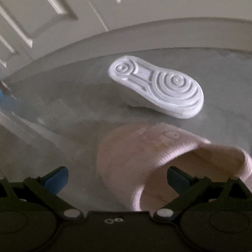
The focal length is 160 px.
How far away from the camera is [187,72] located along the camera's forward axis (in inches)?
10.19

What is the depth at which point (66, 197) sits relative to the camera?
215 millimetres

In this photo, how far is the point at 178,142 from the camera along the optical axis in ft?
0.463

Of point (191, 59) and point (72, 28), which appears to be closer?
point (191, 59)

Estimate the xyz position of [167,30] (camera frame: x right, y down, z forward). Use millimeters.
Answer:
(89, -201, 279)

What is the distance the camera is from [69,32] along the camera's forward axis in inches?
13.66

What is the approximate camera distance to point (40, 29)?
359 mm

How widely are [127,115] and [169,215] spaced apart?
210mm

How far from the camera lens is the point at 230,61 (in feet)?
0.767

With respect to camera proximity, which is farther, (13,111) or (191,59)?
(13,111)

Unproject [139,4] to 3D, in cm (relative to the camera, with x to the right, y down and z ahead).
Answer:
(2.9, -23.2, 23.5)

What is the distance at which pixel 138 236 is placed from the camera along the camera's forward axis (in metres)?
0.045

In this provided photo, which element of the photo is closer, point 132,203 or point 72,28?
point 132,203

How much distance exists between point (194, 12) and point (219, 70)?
0.380 ft

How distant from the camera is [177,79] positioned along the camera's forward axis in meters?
0.201

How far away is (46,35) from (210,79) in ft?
1.486

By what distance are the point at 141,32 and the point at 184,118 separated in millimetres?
228

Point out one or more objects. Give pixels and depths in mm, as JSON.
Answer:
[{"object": "white sneaker", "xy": [162, 88], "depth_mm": 197}, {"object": "pink slipper", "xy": [143, 153], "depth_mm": 146}]
